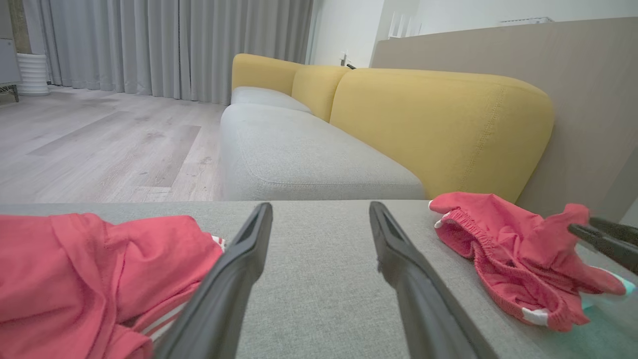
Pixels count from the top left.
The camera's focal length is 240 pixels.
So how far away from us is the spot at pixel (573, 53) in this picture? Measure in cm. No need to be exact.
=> 69 centimetres
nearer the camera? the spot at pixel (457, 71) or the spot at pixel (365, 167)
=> The spot at pixel (365, 167)
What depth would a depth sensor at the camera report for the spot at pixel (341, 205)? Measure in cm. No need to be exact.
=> 42 centimetres
